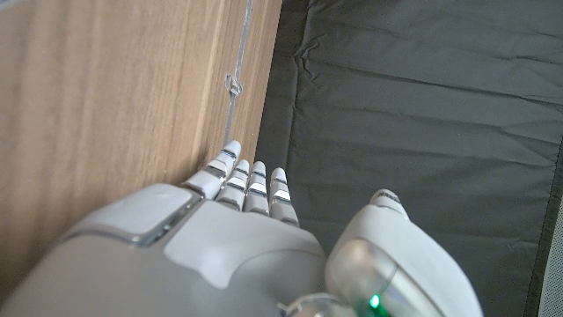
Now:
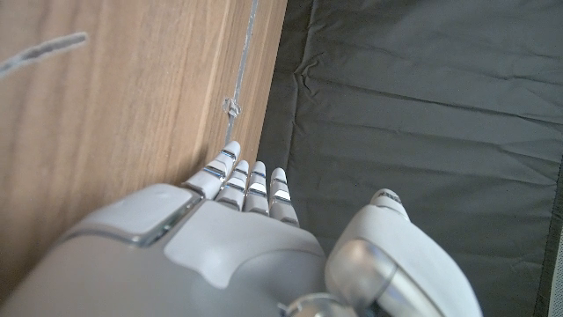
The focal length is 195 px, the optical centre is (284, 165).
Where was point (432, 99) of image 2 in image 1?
[434, 81]
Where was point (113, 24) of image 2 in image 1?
out of view
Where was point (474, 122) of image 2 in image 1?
[476, 104]
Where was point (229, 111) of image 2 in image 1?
[230, 89]
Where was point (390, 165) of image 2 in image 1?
[391, 148]
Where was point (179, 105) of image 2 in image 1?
[182, 73]
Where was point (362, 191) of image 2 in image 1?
[364, 175]
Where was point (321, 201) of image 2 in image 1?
[322, 186]
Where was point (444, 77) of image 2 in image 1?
[447, 58]
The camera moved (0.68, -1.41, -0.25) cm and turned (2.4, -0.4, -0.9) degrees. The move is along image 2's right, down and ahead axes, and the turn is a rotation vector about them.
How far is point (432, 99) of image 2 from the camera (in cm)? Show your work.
Match in image 1: (434, 81)
Lens distortion: small, but non-square pixels can throw off triangulation
Estimated depth ≈ 52.9 cm
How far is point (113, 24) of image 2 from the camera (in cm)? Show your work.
Match in image 1: out of view, so can't triangulate
Estimated depth ≈ 8.4 cm
